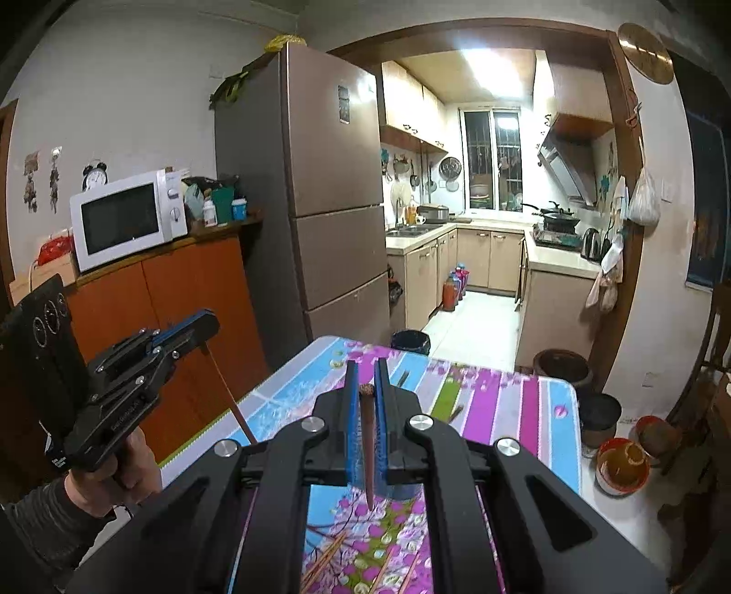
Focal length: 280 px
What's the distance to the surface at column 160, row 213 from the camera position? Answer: 65.6 cm.
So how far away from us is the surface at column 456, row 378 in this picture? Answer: 66.0 cm.
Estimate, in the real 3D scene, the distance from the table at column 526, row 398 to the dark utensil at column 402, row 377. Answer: 31.3 cm.
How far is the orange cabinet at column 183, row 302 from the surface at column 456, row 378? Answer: 89.9 cm.
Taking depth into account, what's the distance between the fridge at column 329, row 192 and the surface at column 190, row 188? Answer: 56.3 cm.
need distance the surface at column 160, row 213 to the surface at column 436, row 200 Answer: 323.0 cm.
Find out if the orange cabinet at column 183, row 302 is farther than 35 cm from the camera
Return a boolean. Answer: True
